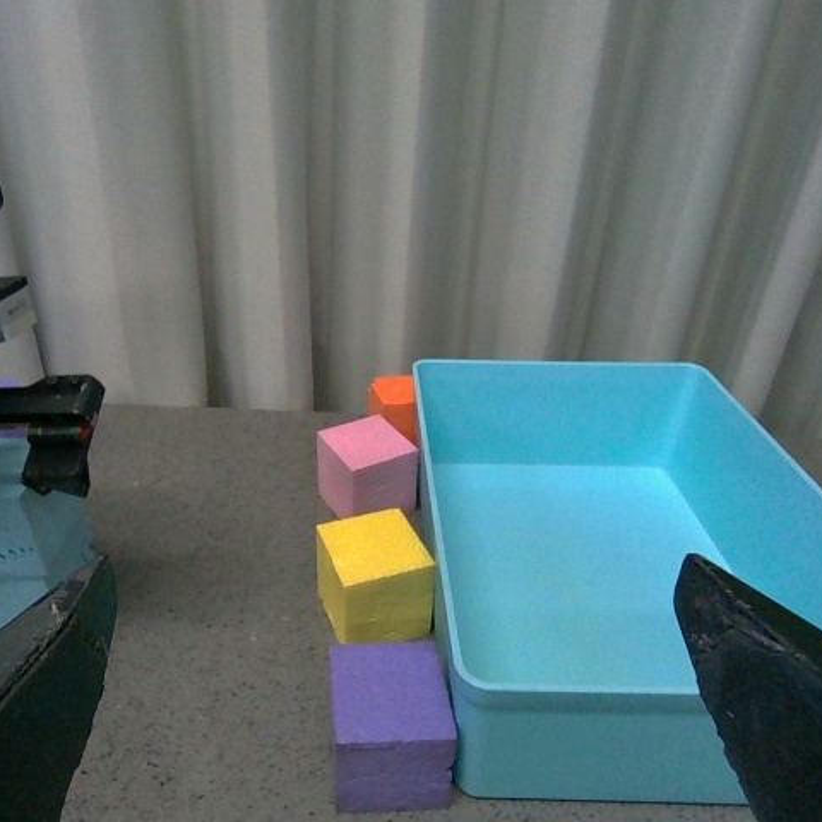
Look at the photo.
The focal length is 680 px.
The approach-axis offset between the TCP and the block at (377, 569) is 0.235 m.
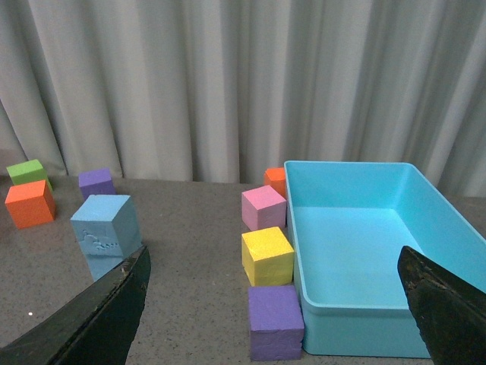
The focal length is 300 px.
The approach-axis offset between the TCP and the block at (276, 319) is 0.138 m.
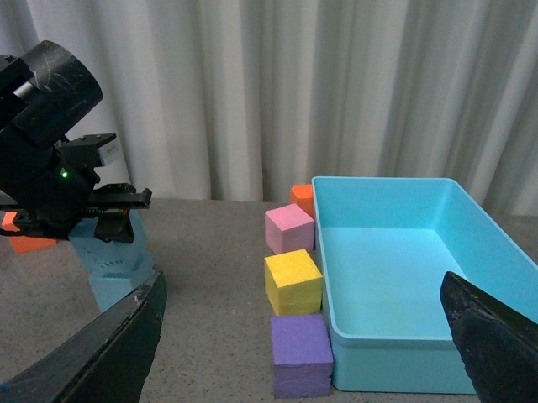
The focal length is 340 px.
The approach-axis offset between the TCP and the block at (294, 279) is 0.236 m.
